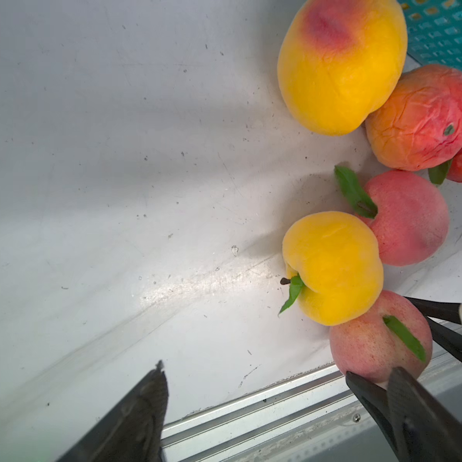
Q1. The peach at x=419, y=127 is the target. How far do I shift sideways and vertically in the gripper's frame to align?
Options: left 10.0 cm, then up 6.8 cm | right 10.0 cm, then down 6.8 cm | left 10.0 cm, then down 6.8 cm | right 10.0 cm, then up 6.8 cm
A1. right 10.0 cm, then up 6.8 cm

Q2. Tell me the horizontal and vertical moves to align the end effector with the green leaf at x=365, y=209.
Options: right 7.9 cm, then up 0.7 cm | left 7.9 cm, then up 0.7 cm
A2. right 7.9 cm, then up 0.7 cm

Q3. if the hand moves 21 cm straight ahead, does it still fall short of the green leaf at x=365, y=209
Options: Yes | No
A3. No

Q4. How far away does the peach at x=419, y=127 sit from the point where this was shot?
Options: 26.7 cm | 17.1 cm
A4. 17.1 cm

